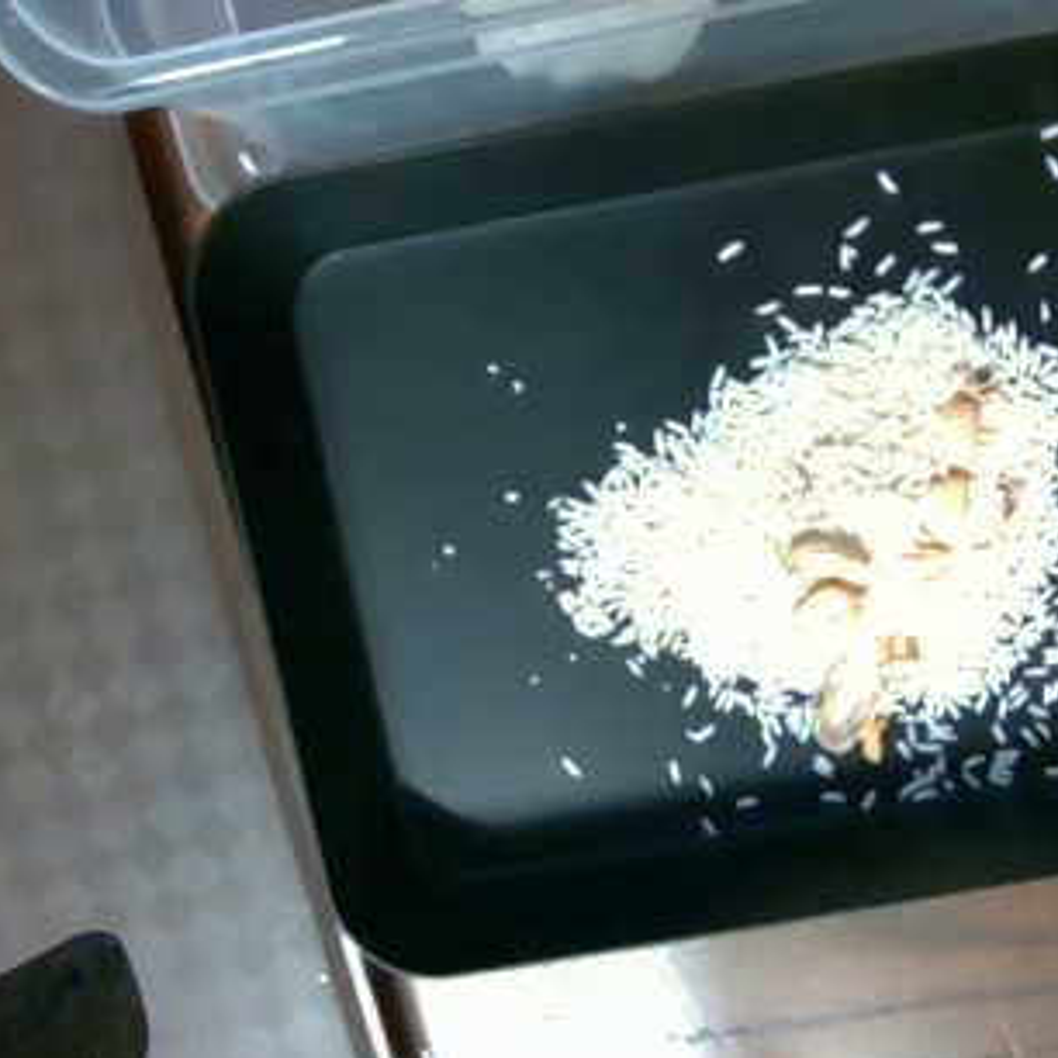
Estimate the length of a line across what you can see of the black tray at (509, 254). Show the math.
True span ≈ 20.0 cm
Edge pixels: (785, 83), (928, 893)
Apparent span = √((928 − 785)² + (893 − 83)²) = 823 px
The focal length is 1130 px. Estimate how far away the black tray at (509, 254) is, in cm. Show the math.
Distance from the camera = focal length × true span / apparent span = 1130 × 20.0 / 823 = 27.5 cm
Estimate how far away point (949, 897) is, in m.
0.284
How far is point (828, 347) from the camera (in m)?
0.284
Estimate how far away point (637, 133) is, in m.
0.261
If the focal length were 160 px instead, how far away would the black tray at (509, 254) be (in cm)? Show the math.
Distance from the camera = focal length × true span / apparent span = 160 × 20.0 / 823 = 3.9 cm
